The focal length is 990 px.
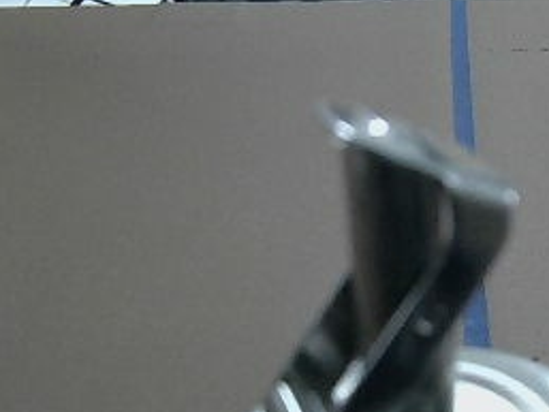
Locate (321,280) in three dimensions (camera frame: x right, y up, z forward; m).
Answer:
(0.019, -0.031, 0.408)

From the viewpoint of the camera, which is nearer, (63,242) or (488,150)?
(63,242)

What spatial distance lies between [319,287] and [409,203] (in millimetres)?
323

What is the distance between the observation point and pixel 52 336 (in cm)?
39.3

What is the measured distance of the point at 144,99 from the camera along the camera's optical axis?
0.56m

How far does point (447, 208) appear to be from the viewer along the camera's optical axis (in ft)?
0.27

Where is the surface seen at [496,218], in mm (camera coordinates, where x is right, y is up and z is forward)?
(19, -1, 82)

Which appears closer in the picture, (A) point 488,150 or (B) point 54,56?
(A) point 488,150

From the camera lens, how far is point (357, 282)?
91 mm

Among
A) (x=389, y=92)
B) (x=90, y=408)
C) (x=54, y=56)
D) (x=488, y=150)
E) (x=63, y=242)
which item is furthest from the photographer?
(x=54, y=56)

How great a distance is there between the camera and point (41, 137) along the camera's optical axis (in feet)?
1.74

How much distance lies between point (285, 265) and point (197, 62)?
0.689 ft

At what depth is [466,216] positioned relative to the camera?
0.08 meters

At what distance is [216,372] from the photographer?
367mm

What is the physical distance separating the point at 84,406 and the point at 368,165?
0.972ft

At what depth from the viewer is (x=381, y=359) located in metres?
0.09

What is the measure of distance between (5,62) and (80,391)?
0.990 feet

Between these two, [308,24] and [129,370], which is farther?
[308,24]

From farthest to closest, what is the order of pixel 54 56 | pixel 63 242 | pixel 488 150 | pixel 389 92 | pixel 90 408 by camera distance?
1. pixel 54 56
2. pixel 389 92
3. pixel 488 150
4. pixel 63 242
5. pixel 90 408

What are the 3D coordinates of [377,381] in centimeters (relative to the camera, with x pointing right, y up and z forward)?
(0.9, -1.6, 9.0)

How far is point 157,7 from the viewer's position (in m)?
0.66

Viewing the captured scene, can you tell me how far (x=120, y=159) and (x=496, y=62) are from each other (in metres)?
0.22

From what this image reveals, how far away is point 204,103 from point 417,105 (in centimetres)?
11.5
